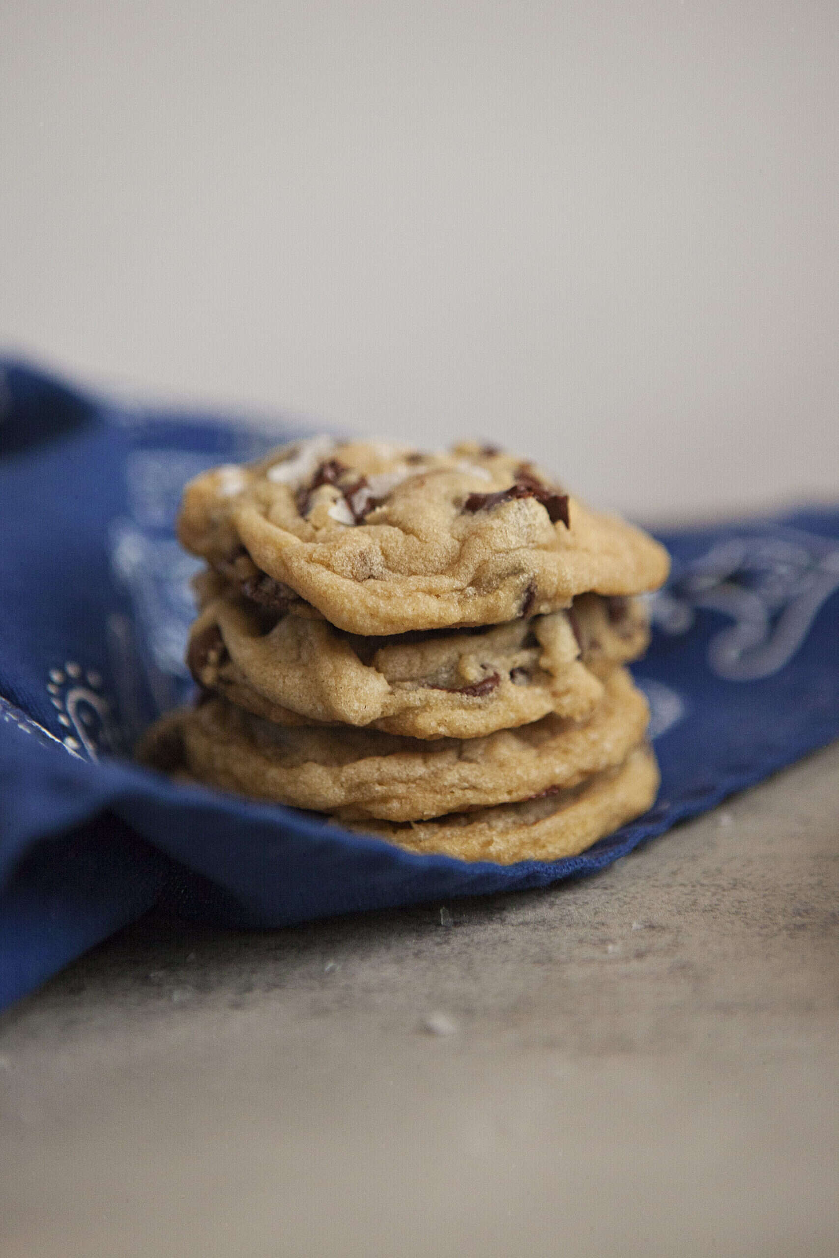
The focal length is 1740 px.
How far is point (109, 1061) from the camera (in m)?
0.23
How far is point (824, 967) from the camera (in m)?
0.24
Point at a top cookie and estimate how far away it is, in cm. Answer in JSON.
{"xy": [413, 536], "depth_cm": 27.6}
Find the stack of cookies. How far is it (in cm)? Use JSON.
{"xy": [417, 649], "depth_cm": 27.7}
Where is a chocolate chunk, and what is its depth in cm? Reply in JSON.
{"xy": [523, 492], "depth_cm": 27.8}
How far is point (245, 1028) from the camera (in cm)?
23.9
